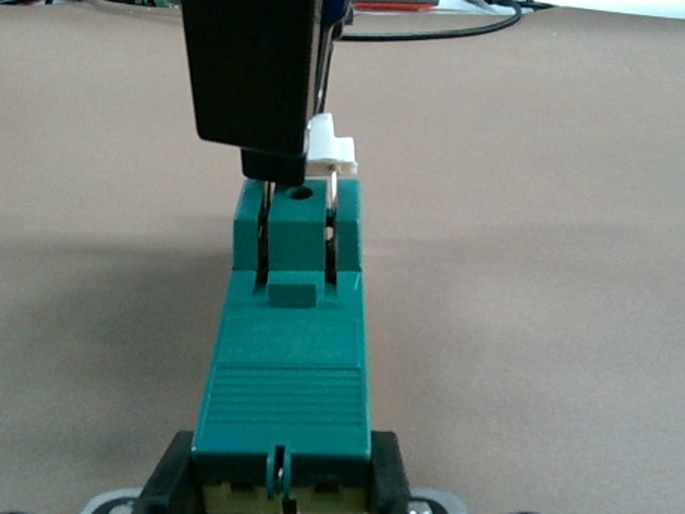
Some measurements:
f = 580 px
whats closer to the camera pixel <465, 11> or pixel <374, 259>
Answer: Pixel <374, 259>
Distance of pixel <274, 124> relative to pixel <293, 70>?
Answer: 0.6 inches
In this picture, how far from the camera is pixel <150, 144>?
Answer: 13.2 inches
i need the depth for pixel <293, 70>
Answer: 5.5 inches
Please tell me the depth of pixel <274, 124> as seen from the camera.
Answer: 5.9 inches
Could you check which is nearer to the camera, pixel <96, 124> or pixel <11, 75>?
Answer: Pixel <96, 124>
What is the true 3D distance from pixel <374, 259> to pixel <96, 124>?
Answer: 8.5 inches
